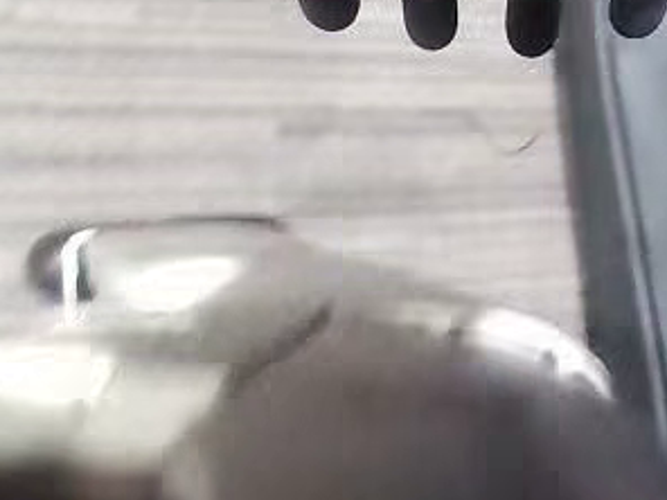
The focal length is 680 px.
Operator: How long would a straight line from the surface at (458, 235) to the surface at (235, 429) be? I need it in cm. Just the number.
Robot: 44.5
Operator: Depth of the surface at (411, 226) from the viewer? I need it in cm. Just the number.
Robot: 59.9
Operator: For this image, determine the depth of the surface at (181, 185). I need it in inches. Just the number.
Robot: 23.6
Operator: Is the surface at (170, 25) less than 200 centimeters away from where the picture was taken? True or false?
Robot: True
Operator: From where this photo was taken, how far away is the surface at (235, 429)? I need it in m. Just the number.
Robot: 0.174
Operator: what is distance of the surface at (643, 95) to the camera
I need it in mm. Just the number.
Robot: 481
